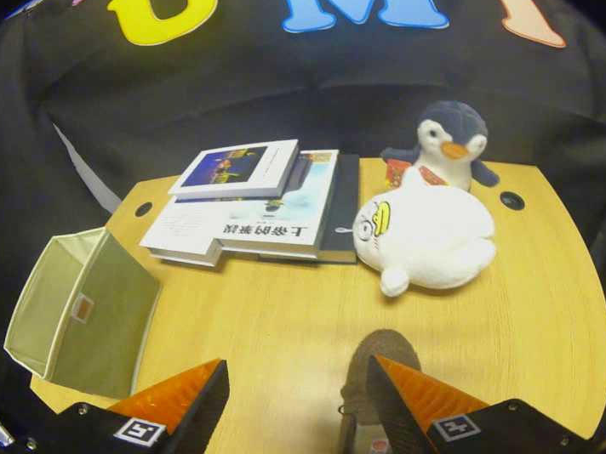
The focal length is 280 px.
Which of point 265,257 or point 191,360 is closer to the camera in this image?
point 191,360

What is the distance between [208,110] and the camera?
0.64 meters

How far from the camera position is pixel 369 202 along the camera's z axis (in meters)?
0.40

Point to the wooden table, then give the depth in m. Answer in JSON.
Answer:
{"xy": [273, 337], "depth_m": 0.359}

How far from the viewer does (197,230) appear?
0.44 meters

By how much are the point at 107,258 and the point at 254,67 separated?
1.786 feet

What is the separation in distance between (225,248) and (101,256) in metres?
0.20

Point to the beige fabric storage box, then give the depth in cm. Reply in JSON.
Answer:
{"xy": [86, 324], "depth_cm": 27.1}

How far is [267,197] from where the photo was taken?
46.5cm

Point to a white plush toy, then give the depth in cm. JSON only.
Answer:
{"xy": [426, 239], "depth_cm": 31.1}

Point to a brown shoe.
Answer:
(365, 413)

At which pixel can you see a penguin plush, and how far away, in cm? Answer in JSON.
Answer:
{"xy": [452, 145], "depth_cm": 30.4}

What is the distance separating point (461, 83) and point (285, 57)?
0.38 meters

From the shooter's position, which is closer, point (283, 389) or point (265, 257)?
point (283, 389)

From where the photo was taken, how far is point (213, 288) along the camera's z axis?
0.44m

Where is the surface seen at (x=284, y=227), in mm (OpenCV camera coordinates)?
(-27, 0, 406)

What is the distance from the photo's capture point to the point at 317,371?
31.2 centimetres

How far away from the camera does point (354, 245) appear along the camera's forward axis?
1.313ft

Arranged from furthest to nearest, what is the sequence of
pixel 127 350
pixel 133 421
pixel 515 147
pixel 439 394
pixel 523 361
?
pixel 515 147 > pixel 127 350 > pixel 523 361 > pixel 439 394 > pixel 133 421

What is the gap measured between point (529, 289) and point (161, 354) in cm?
60.1

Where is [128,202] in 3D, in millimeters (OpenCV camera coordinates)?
(-530, -99, 733)

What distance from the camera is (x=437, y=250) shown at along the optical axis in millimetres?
305
